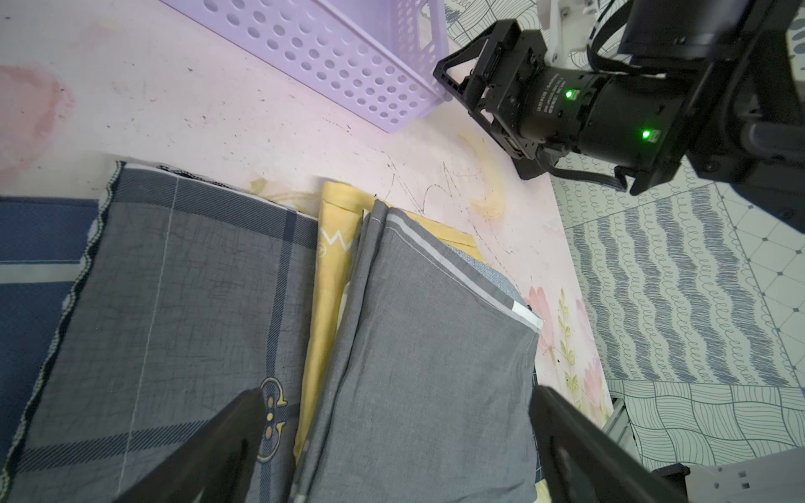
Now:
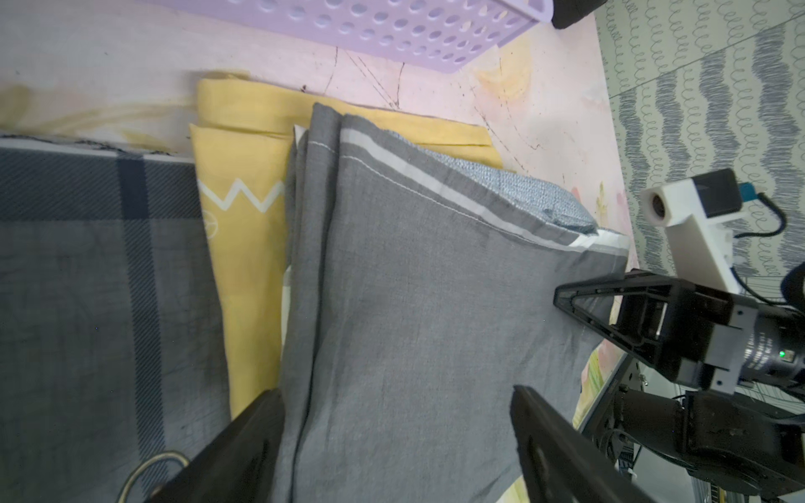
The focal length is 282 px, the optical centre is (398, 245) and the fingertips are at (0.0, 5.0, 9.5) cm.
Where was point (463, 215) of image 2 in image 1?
[452, 279]
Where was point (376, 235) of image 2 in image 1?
[396, 275]
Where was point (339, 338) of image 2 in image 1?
[369, 327]
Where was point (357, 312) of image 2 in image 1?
[380, 316]
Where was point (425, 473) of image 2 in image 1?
[411, 459]
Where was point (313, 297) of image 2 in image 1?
[360, 298]
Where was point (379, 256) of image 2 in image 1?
[396, 287]
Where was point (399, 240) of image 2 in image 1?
[409, 283]
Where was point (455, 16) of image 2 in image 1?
[456, 162]
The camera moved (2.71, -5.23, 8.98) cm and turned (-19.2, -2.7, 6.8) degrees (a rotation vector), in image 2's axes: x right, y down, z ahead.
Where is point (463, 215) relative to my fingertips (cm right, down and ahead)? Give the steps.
Same point in image 1: (452, 279)
Lens distortion: small, but non-square pixels can throw off triangulation
Depth ~ 18.4 cm
Right of the camera ~ 4.2 cm
Down from the camera ~ -1.8 cm
Offset = (right, down, depth) - fingertips = (4.2, -1.8, 18.4) - (0.0, 5.0, 9.5) = (4.2, -6.8, 8.9) cm
Between the fingers? no
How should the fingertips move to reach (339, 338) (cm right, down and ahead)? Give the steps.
Same point in image 1: (369, 327)
Lens distortion: small
Without the rotation = (369, 327) rotated by (19.2, 2.7, -6.8) degrees = (387, 232)
Shift in y = 232 - 338 = -106 px
Pixels from centre = 232 - 245 = -13 px
Depth = (focal length * move down - pixels from centre * move ahead) / shift = (282 * (-5.23) - (-13) * 8.98) / (-106) = (-1474.86 - (-116.74)) / (-106) = -1358.12 / (-106) = 12.8 cm
Right of the camera ~ -2.6 cm
Down from the camera ~ 3.9 cm
Offset = (right, down, depth) - fingertips = (-2.6, 3.9, 12.8) - (0.0, 5.0, 9.5) = (-2.6, -1.1, 3.3) cm
Between the fingers? no
